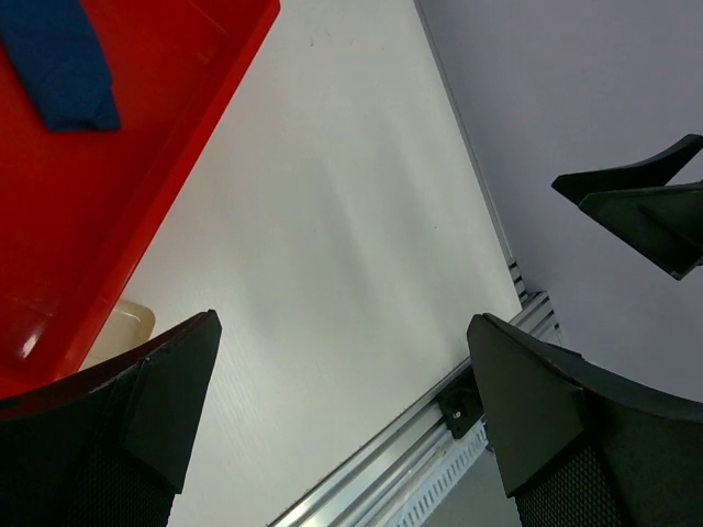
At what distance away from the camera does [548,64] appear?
0.737 metres

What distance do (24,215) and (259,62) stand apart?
309 mm

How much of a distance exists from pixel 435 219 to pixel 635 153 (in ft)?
1.140

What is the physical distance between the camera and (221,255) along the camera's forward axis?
16.93 inches

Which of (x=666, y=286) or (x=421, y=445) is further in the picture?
(x=666, y=286)

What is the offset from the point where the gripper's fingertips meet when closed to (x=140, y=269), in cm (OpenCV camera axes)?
(-18.4, -1.5, 22.8)

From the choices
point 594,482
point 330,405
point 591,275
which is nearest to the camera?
point 594,482

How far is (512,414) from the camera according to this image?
0.111 m

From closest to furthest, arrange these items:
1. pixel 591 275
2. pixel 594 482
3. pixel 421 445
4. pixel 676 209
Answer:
pixel 594 482
pixel 676 209
pixel 421 445
pixel 591 275

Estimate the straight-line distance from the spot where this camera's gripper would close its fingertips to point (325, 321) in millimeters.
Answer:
353

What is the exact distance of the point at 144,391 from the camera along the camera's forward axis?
94mm

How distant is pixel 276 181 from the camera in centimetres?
49.2

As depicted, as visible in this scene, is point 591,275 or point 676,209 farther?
point 591,275

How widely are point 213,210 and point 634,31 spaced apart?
0.674 metres

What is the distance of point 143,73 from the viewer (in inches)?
16.24

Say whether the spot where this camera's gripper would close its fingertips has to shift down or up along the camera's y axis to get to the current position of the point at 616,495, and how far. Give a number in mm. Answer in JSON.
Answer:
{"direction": "down", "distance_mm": 19}

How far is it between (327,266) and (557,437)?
1.430ft

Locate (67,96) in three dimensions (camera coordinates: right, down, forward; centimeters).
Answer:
(-22.9, -13.6, 34.2)

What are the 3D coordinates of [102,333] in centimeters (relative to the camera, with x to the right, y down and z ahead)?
(-19.9, 5.4, 34.1)

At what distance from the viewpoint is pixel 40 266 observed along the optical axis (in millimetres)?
328

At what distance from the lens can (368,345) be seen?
1.750ft

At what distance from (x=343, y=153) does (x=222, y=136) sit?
0.170 meters

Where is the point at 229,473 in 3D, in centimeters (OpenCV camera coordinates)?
(-11.3, 19.1, 39.3)

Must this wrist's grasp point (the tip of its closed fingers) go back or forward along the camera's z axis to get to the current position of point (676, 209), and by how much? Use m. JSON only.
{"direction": "forward", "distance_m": 0.137}

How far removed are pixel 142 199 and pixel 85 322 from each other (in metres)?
0.118

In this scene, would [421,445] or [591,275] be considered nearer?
[421,445]

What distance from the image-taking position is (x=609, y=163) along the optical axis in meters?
0.722
